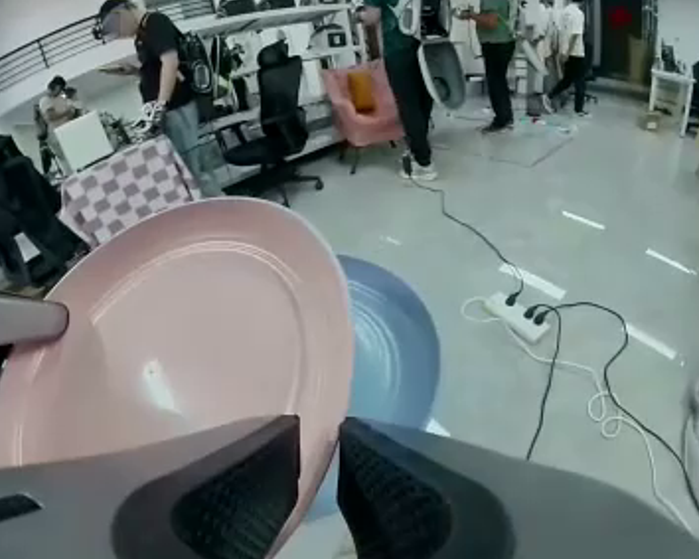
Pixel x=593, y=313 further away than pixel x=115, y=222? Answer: No.
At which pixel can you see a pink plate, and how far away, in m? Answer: x=257, y=320, 0.15 meters
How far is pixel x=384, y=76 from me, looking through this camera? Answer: Somewhere near 2.33 meters.
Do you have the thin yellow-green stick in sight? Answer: No.
